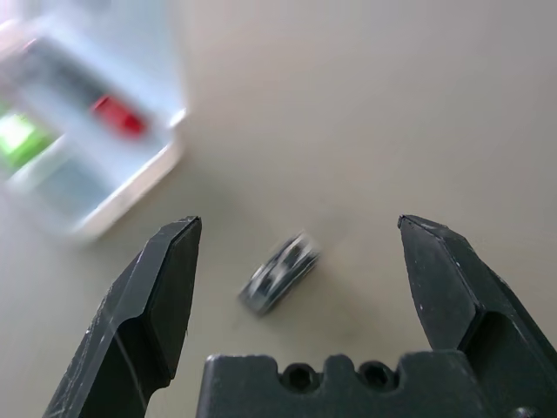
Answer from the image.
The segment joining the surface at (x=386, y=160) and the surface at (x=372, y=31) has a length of 12.6cm.
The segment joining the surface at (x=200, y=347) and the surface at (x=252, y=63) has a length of 20.7cm.
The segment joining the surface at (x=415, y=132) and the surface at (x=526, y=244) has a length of 9.3cm.
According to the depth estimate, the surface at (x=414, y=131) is 22.8cm from the camera.
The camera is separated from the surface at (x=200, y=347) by 17.3cm.
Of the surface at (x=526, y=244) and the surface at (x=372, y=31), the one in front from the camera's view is the surface at (x=526, y=244).
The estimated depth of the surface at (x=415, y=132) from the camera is 22.8cm.
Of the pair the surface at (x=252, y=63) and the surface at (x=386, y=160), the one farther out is the surface at (x=252, y=63).
